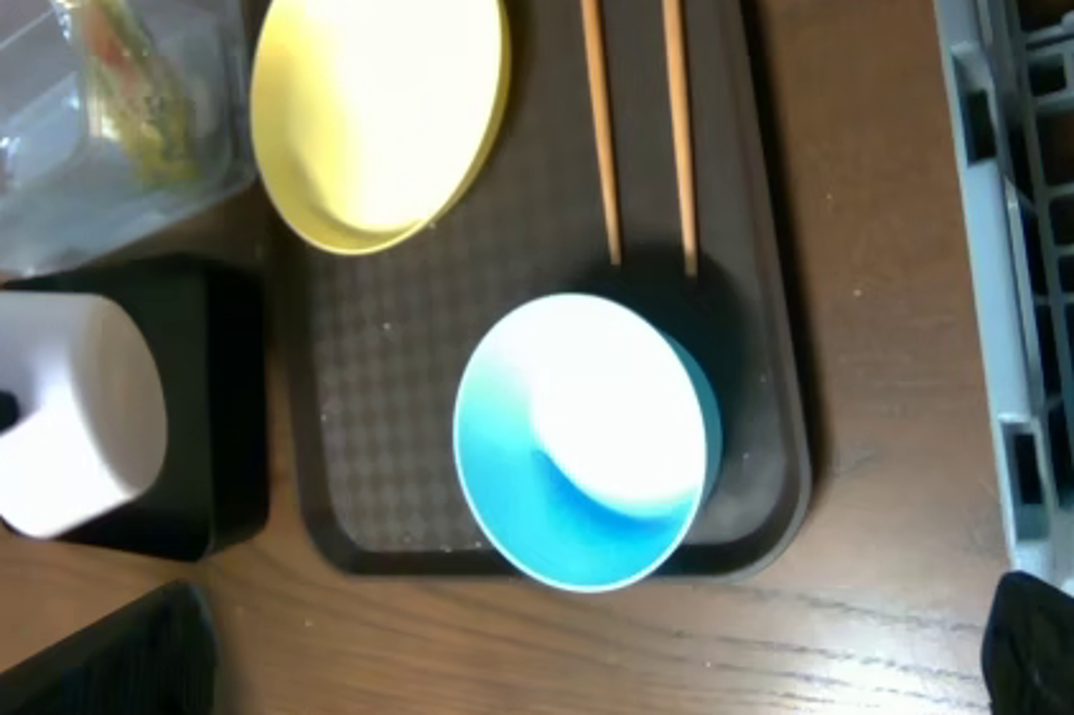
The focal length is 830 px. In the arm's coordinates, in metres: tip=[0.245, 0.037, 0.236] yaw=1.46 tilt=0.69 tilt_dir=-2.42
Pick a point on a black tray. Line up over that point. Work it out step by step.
Black tray: at (390, 314)
Going straight down, the gripper lands at: (937, 451)
Offset right in the picture ≈ -0.275 m
Offset up in the picture ≈ 0.058 m
Picture right, in the arm's axes = (cos(yaw), sin(yaw)) = (cos(1.46), sin(1.46)) = (0.111, 0.994)
Picture up, in the arm's axes = (-sin(yaw), cos(yaw)) = (-0.994, 0.111)
Move = offset right × picture right + offset up × picture up = -0.275 × (0.111, 0.994) + 0.058 × (-0.994, 0.111) = (-0.088, -0.267) m
Target = tip + move = (0.245, 0.037) + (-0.088, -0.267) = (0.157, -0.230) m
Length of the move = √((-0.088)² + (-0.267)²) = 0.281 m
Already lined up (within 0.02 m)? 0.281 ≥ 0.02, so no
